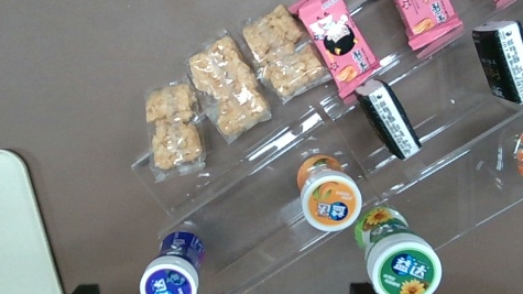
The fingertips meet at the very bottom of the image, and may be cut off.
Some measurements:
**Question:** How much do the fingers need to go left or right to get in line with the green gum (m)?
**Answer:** Right by 0.121 m.

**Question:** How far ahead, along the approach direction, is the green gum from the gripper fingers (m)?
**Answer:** Approx. 0.170 m.

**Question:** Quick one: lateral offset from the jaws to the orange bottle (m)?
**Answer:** Right by 0.075 m.

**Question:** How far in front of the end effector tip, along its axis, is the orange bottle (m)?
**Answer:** Approx. 0.230 m.

